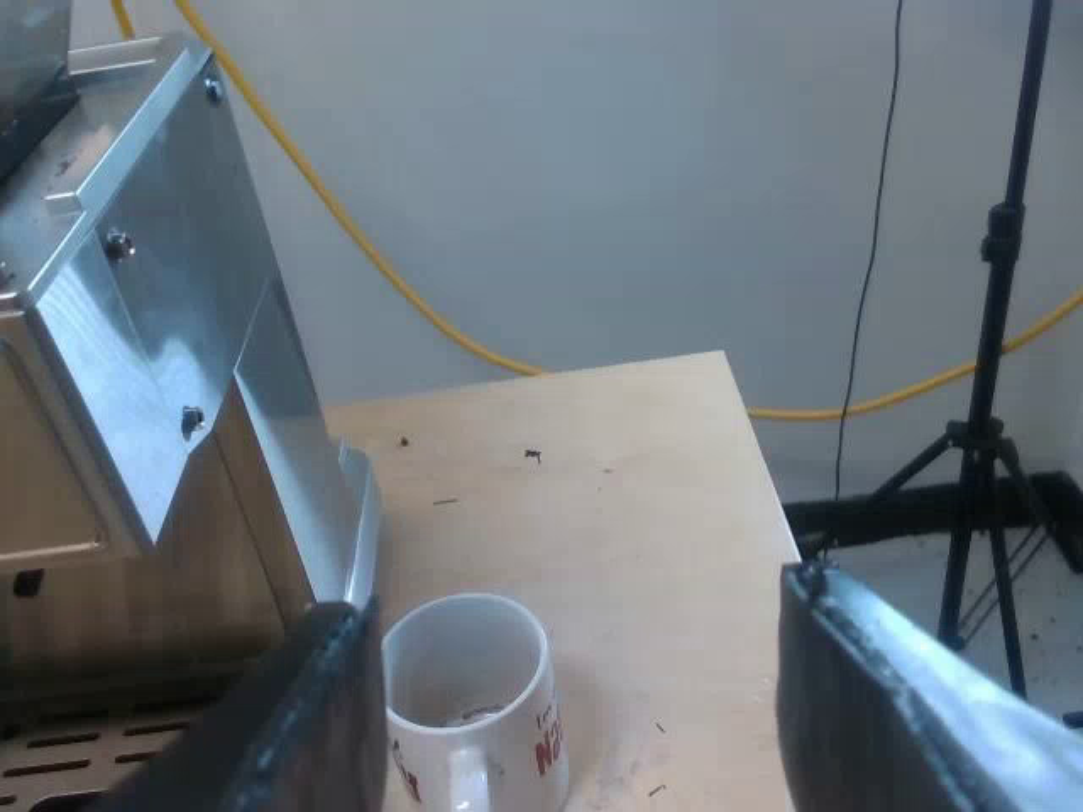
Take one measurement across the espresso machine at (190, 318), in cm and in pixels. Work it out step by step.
Physical span ≈ 32.0 cm
Opposite edges: (190, 38), (190, 711)
Span in pixels = 711 - 38 = 673 px
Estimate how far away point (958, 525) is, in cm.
134.8
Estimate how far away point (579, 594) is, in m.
0.620
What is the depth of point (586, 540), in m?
0.657
